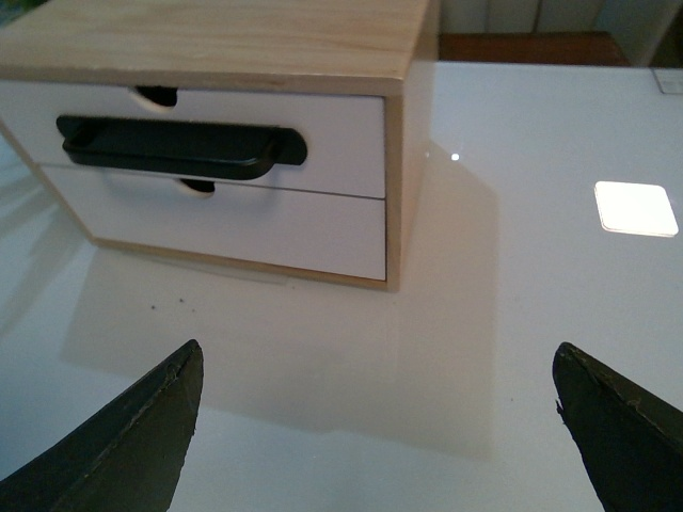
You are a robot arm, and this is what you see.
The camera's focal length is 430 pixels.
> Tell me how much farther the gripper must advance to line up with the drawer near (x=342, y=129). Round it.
Approximately 8 in.
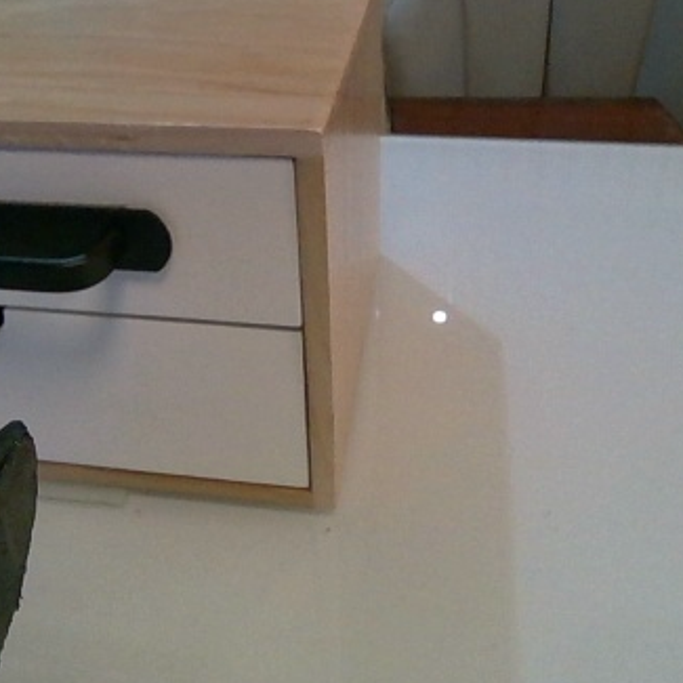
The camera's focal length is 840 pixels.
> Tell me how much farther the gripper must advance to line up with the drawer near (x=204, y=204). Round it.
Approximately 9 in.
